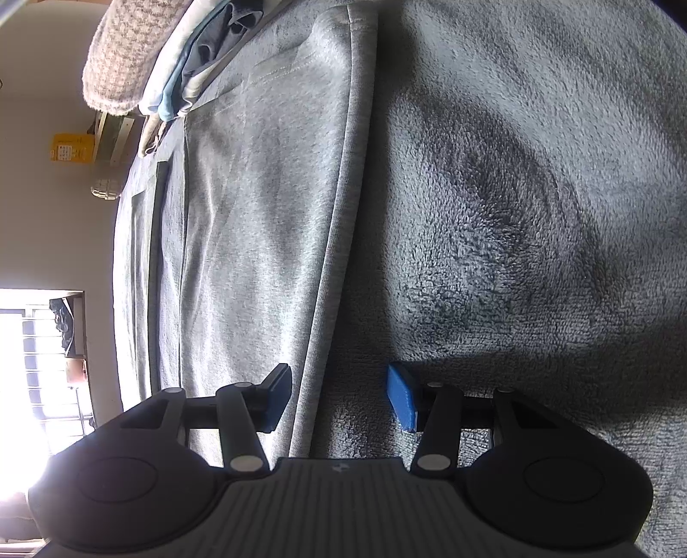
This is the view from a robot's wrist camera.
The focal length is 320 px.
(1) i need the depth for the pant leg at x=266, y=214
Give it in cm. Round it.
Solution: 19 cm
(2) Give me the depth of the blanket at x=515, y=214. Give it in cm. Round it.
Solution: 10 cm
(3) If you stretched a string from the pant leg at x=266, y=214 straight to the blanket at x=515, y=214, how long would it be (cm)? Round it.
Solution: 15 cm
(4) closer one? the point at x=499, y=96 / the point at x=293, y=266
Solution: The point at x=499, y=96
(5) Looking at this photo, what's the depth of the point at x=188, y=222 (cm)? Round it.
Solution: 29 cm
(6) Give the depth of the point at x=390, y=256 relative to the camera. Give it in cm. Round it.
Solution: 14 cm
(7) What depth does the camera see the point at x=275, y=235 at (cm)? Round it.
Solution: 19 cm
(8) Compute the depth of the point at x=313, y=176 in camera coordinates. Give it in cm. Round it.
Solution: 17 cm
